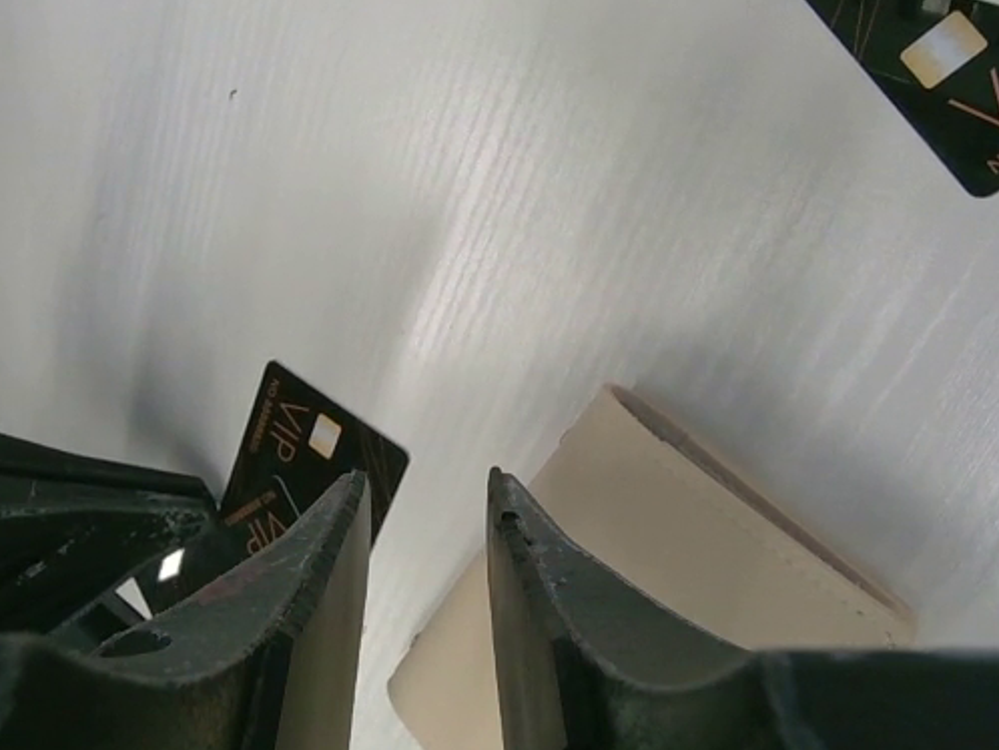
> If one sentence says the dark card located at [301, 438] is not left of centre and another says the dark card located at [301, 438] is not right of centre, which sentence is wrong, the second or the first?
the first
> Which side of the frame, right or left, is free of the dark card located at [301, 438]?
right
